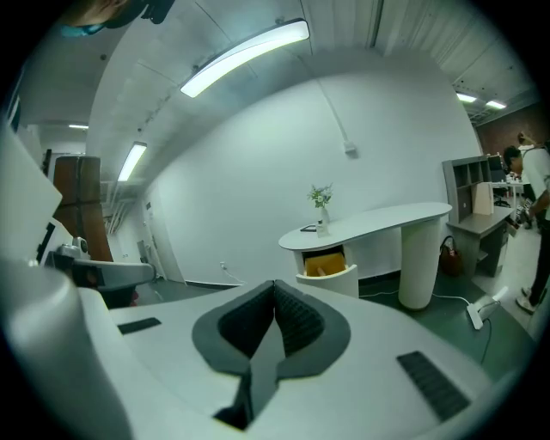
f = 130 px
[request] Please verify whether the lens is less than 5 m from the point at (187, 258). Return a boolean.
[reply] true
[request] From the camera, how far is the point at (328, 122)?
[reply] 0.989 m
[request] Which of these is closer to the viewer: the open drawer near (326, 265) or the desk near (378, 226)?
[reply] the desk
[request] Would you say the point at (221, 150) is behind the point at (363, 264), depth-wise, from the camera's view? Return a boolean.
[reply] true
[request] Tell me if the point at (292, 161) is beyond 0.9 m from the camera. Return a boolean.
[reply] true
[request] What's the camera's distance to the point at (245, 283)?
[reply] 1.592 m
